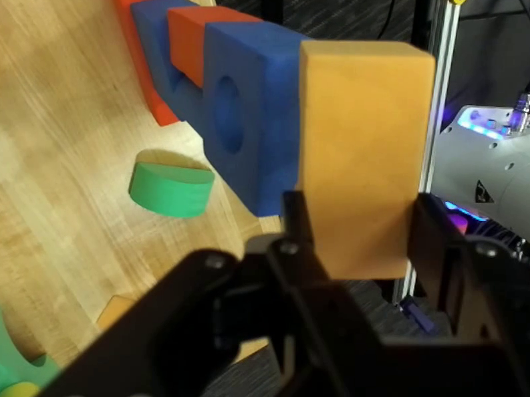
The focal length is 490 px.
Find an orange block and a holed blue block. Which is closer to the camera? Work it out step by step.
Orange block: at (187, 18), depth ~ 28.0 cm
Holed blue block: at (250, 136), depth ~ 21.7 cm
Comparison: 21.7 < 28.0
Answer: holed blue block
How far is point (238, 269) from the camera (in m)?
0.12
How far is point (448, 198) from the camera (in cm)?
81.9
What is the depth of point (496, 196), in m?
0.71
